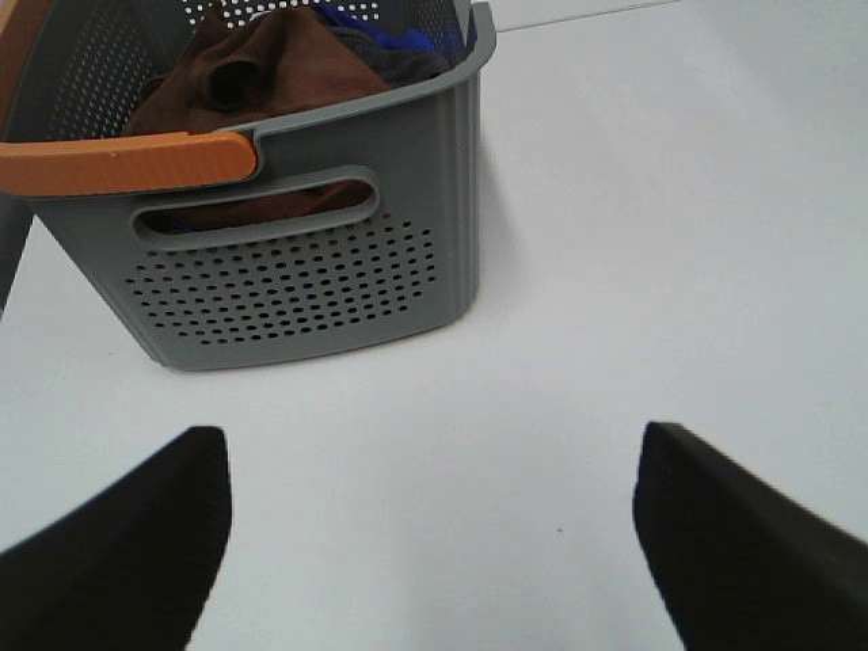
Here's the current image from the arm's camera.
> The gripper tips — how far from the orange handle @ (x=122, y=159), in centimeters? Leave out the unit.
23.7
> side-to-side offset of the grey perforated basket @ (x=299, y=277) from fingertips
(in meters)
left: 0.071
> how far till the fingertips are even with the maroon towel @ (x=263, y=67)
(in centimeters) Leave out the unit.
36.4
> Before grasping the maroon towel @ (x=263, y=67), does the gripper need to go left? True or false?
True
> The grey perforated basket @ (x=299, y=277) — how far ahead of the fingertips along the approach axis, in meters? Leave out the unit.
0.256
